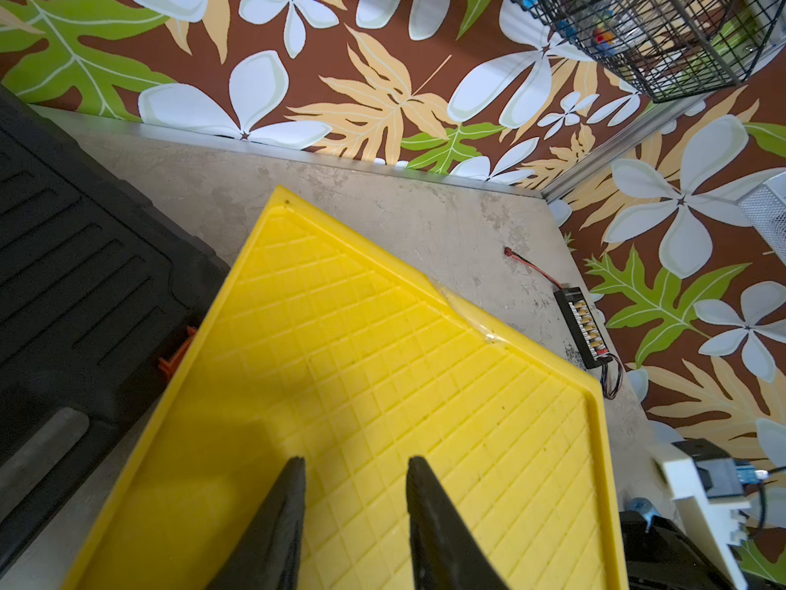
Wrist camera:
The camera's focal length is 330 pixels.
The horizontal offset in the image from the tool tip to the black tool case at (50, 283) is 7.5 inches to the left.
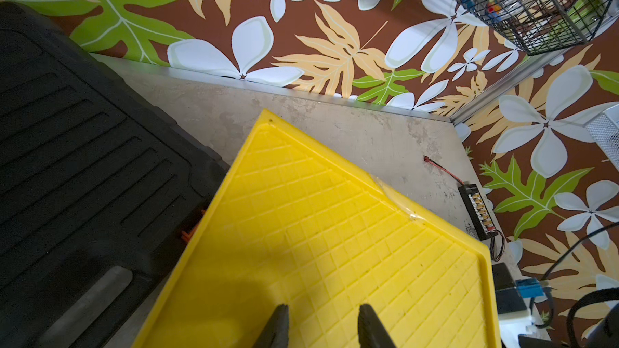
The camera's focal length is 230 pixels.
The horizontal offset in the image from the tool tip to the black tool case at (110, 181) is 7.5 inches to the left.
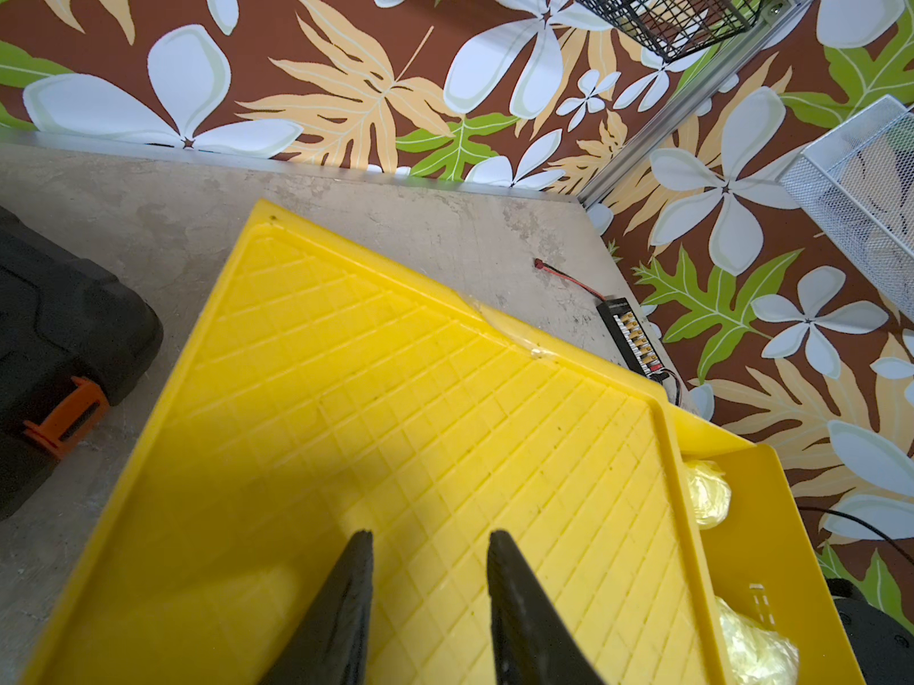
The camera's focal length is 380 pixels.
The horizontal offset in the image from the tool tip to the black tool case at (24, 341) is 8.3 inches to the left.
